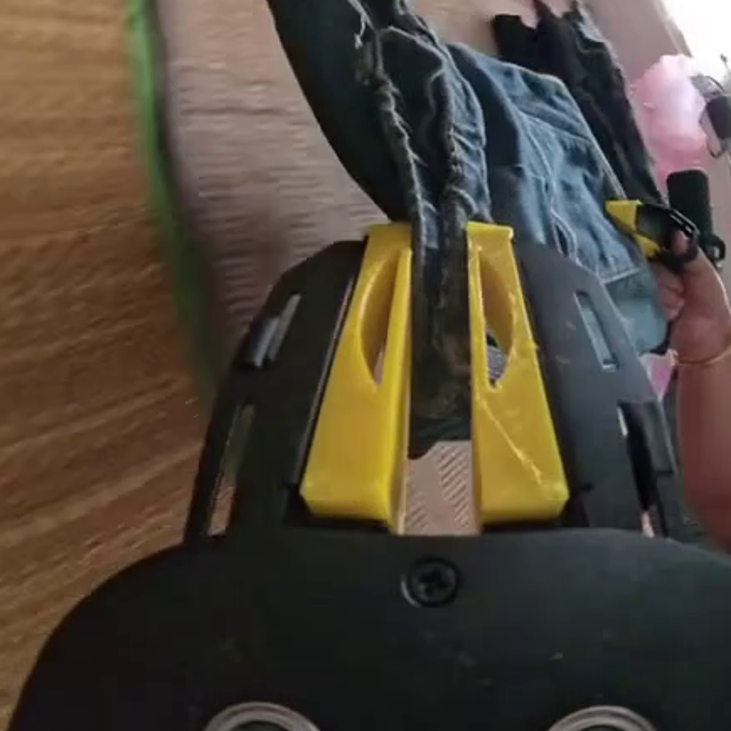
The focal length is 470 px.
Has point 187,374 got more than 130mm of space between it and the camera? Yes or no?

Yes.

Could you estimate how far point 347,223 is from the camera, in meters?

Roughly 0.36m.

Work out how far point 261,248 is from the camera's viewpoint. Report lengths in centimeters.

Roughly 30cm.

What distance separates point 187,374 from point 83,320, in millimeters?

Roughly 64mm.

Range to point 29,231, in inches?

Roughly 8in.

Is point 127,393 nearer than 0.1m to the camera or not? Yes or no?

No.

